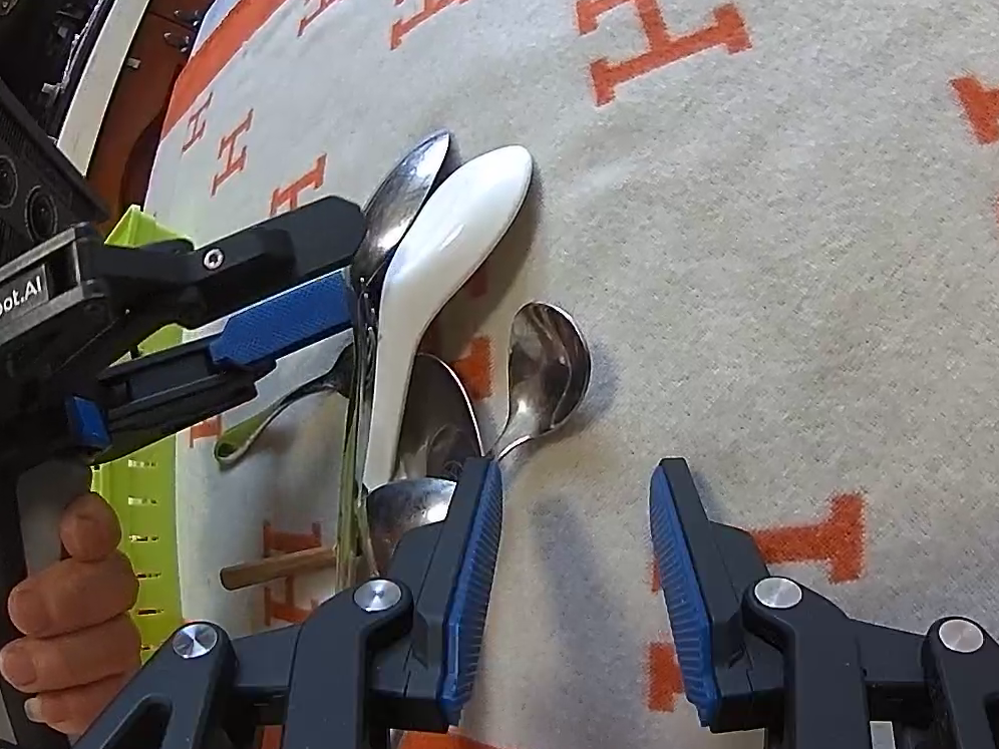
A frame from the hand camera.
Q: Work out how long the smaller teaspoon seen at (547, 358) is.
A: ~3.2 cm
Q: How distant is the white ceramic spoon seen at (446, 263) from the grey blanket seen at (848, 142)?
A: ~10.1 cm
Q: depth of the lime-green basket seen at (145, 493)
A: ~26.6 cm
